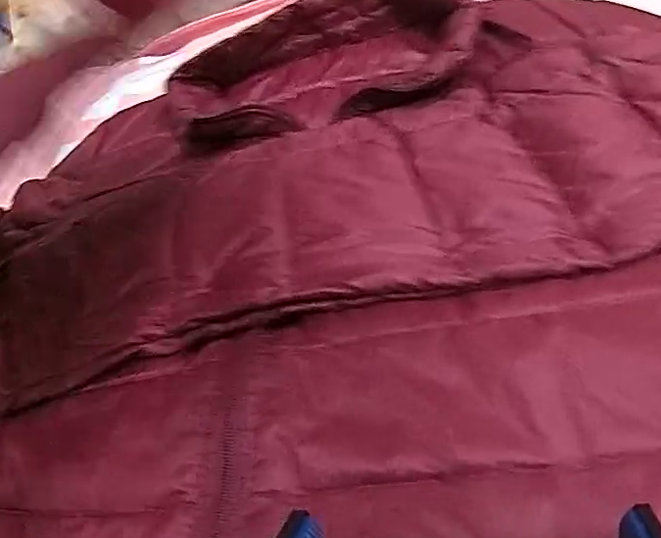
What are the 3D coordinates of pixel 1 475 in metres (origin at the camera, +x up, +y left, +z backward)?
(-0.085, 0.157, -0.237)

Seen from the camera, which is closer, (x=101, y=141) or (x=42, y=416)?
(x=42, y=416)

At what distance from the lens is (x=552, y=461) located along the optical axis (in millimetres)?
159

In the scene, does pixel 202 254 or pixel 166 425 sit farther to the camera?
pixel 202 254

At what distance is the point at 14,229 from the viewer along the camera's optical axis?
396 millimetres

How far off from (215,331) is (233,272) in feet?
0.118

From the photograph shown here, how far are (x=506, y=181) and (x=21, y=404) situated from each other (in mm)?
254

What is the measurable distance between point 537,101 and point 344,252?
0.137 meters

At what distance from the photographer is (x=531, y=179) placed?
25.8 cm

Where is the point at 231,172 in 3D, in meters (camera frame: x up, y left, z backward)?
(0.055, 0.057, -0.340)

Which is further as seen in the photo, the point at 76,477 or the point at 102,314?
the point at 102,314

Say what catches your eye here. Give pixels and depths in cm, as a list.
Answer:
- maroon quilted puffer jacket (449,410): 18.6 cm

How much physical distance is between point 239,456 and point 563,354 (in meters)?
0.116

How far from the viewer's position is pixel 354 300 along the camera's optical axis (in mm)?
232

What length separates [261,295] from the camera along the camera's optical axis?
0.823 feet

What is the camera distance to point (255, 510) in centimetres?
18.3

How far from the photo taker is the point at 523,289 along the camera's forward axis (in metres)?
0.215

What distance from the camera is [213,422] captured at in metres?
0.216
